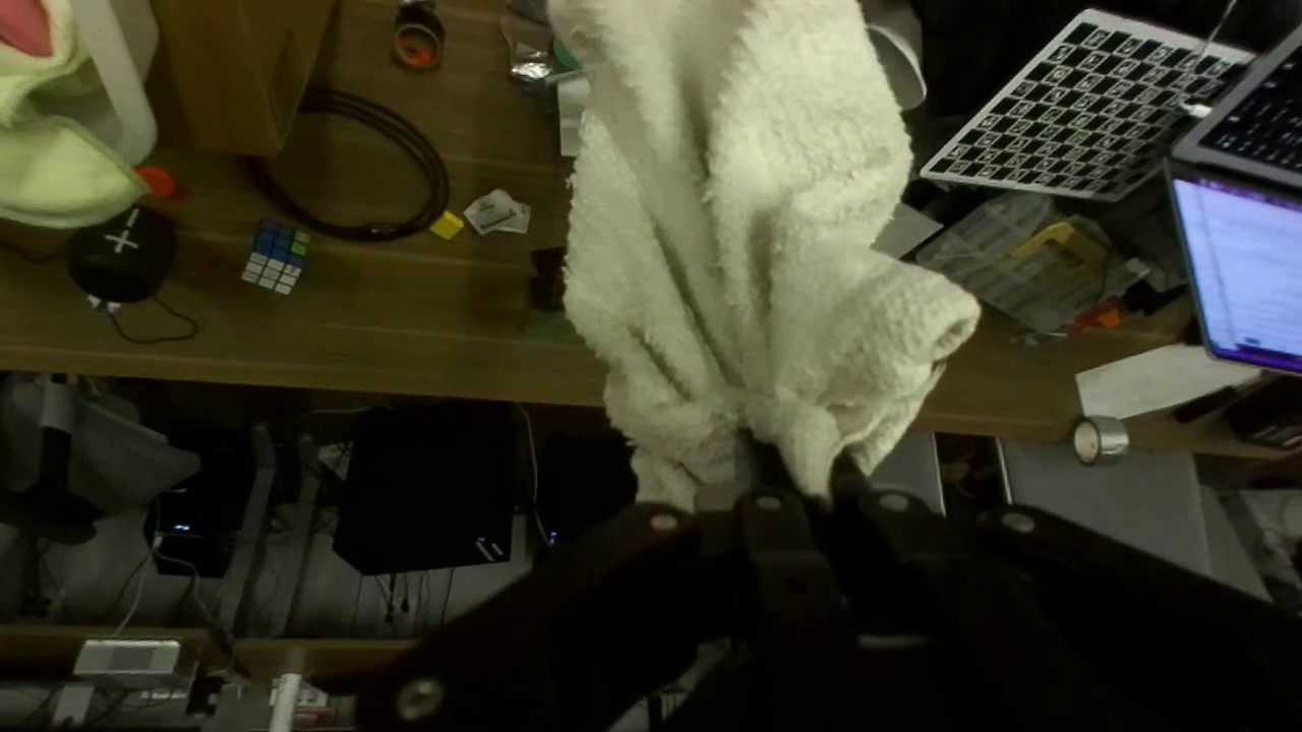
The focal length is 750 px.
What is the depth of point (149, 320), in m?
1.044
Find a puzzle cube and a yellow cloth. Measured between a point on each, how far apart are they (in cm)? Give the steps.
Puzzle cube: at (277, 255), depth: about 89.2 cm
Yellow cloth: at (50, 173), depth: about 37.9 cm
Difference across the image: about 14.8 cm
Depth difference = 89.2 - 37.9 = 51.3 cm
Total distance = sqrt(difference across the image^2 + depth difference^2) = sqrt(14.8^2 + 51.3^2) = 53.4 cm
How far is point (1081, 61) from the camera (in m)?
0.632
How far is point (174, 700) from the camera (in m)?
2.413
